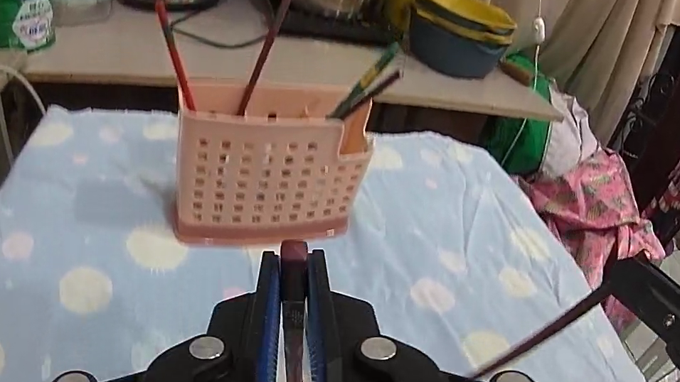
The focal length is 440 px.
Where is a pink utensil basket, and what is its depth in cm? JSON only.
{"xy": [274, 173], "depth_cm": 39.0}
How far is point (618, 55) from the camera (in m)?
1.081
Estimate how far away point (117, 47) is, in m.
0.723
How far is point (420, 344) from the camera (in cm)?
35.5
